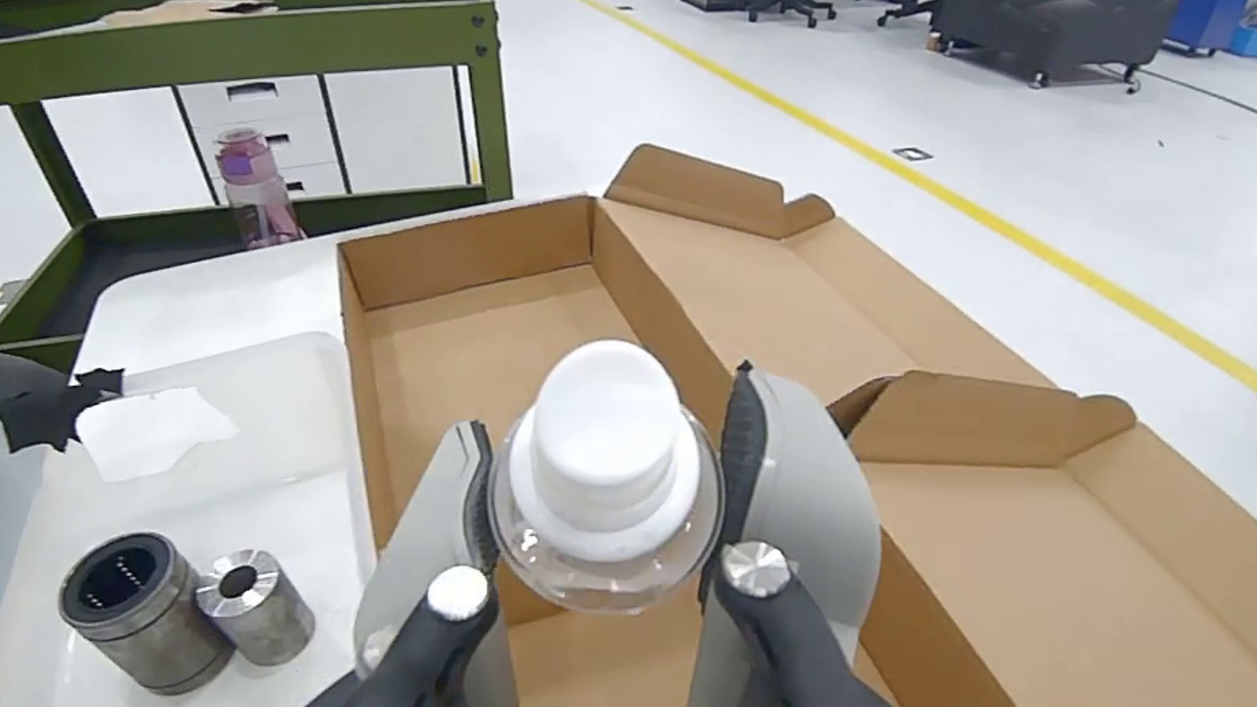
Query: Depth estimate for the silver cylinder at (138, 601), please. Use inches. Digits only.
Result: 11.3
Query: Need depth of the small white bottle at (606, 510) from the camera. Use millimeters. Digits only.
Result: 94
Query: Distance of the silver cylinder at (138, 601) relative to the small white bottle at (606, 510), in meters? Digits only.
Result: 0.294
